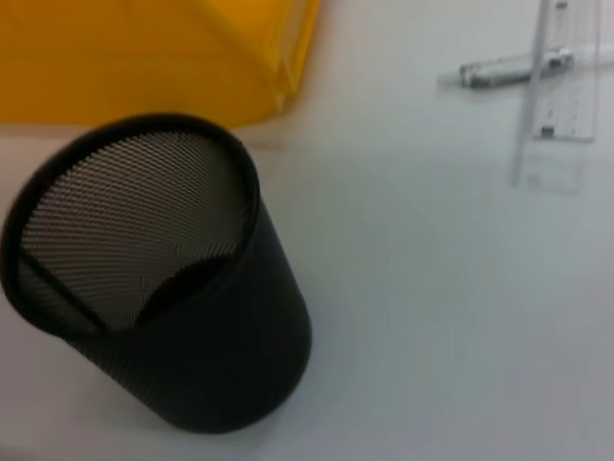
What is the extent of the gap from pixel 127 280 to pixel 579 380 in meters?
0.184

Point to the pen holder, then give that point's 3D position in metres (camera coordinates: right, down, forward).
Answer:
[161,290], at (-0.066, 0.027, 0.290)

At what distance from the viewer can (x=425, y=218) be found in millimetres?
301

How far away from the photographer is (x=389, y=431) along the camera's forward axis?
0.253 meters

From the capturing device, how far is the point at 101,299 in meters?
0.254

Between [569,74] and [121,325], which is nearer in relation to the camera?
[121,325]

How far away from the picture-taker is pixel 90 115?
0.362m

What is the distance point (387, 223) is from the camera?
0.304 m

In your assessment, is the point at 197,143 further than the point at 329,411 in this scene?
No

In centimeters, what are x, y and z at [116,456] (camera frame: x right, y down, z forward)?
(-7.8, 9.3, 26.8)

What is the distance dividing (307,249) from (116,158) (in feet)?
0.348

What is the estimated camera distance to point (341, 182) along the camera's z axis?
1.056ft

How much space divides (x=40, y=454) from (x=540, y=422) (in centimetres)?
20.3

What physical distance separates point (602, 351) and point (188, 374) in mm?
160

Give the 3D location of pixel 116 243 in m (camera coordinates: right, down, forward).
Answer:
(-0.075, 0.005, 0.253)

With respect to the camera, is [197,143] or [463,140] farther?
[463,140]

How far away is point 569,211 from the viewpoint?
0.290 meters

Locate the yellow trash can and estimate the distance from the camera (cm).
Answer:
(141, 35), 29.0 cm

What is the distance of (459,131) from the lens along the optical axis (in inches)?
12.81
